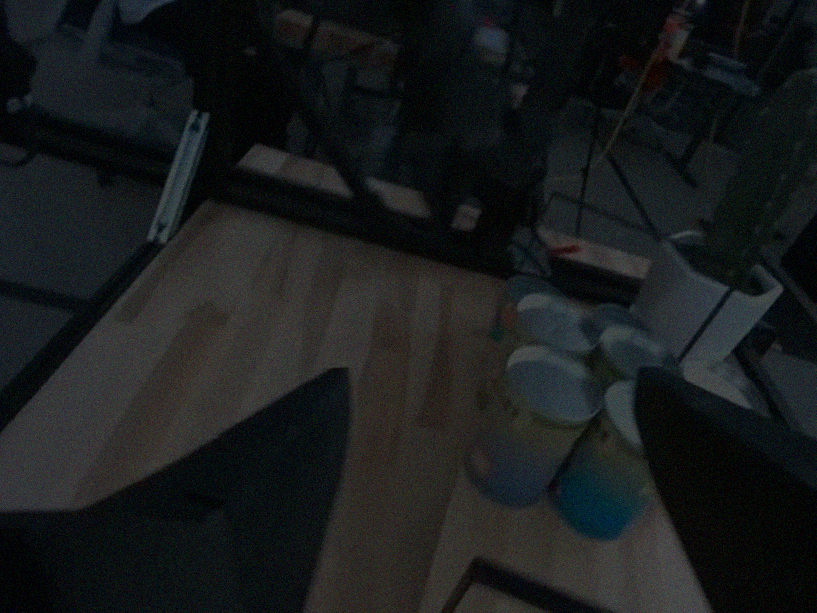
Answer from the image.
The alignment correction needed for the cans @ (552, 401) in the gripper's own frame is 52 millimeters to the right and 124 millimeters down.
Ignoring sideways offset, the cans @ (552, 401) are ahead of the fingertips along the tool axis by 212 millimeters.
